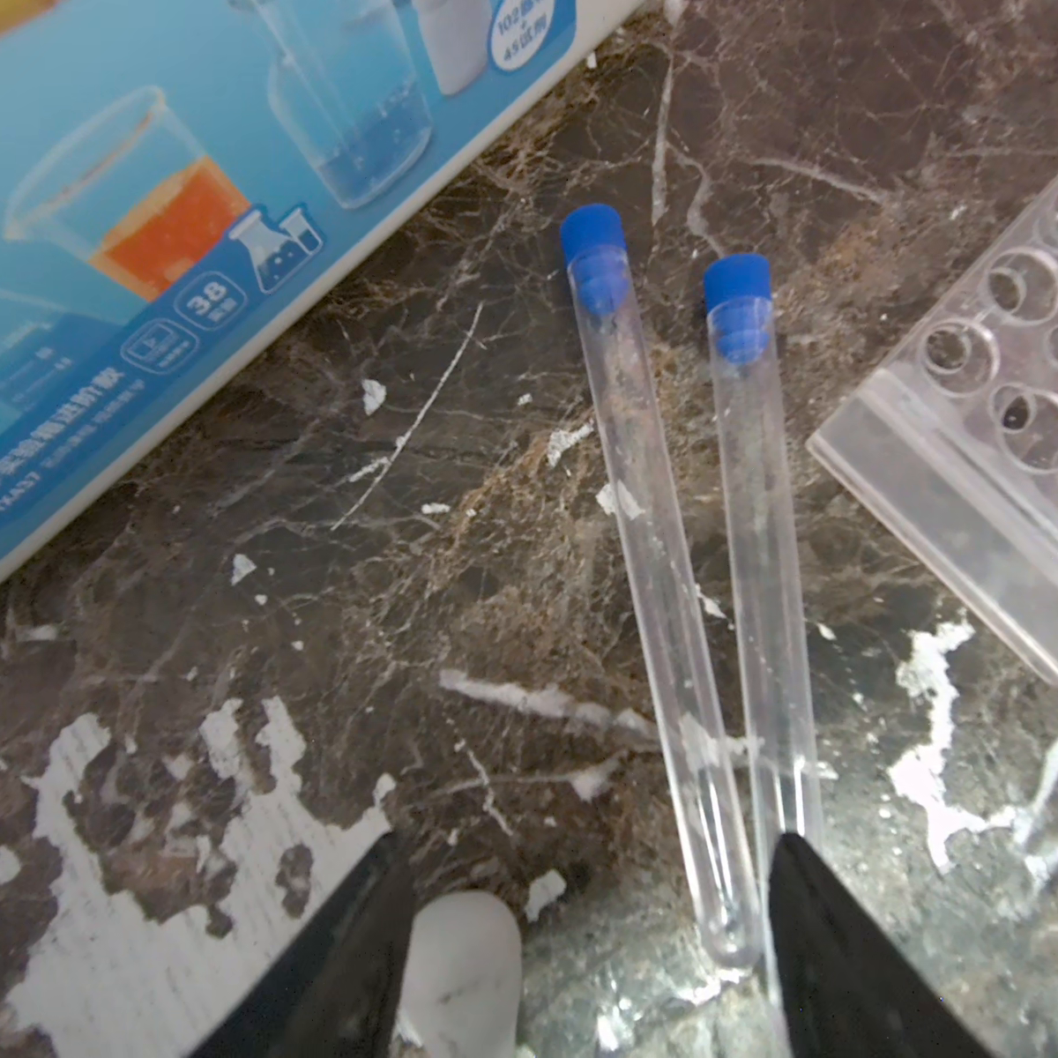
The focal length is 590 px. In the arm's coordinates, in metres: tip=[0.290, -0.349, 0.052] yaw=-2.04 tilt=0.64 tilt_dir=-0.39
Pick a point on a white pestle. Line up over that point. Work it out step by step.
White pestle: pixel (460, 963)
Where the gripper would land: (592, 799)
Error right in the image ~ -0.024 m
Error up in the image ~ -0.022 m
Image right, in the arm's axes = (cos(yaw), sin(yaw)) = (cos(-2.04), sin(-2.04)) = (-0.452, -0.892)
Image up, in the arm's axes = (-sin(yaw), cos(yaw)) = (0.892, -0.452)
Move = error right * image right + error up * image up = -0.024 * (-0.452, -0.892) + (-0.022) * (0.892, -0.452) = (-0.009, 0.031) m
New position = tip + move = (0.290, -0.349) + (-0.009, 0.031) = (0.281, -0.318) m
Length of the move = sqrt((-0.009)**2 + 0.031**2) = 0.032 m
Already lined up (within 0.02 m)? 0.032 >= 0.02, so no
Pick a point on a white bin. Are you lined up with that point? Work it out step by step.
White bin: pixel (63, 275)
Where the gripper would land: (592, 799)
Error right in the image ~ -0.084 m
Error up in the image ~ 0.090 m
Image right, in the arm's axes = (cos(yaw), sin(yaw)) = (cos(-2.04), sin(-2.04)) = (-0.452, -0.892)
Image up, in the arm's axes = (-sin(yaw), cos(yaw)) = (0.892, -0.452)
Move = error right * image right + error up * image up = -0.084 * (-0.452, -0.892) + 0.090 * (0.892, -0.452) = (0.118, 0.034) m
New position = tip + move = (0.290, -0.349) + (0.118, 0.034) = (0.408, -0.315) m
Length of the move = sqrt(0.118**2 + 0.034**2) = 0.123 m
Lined up (within 0.02 m)? 0.123 >= 0.02, so no
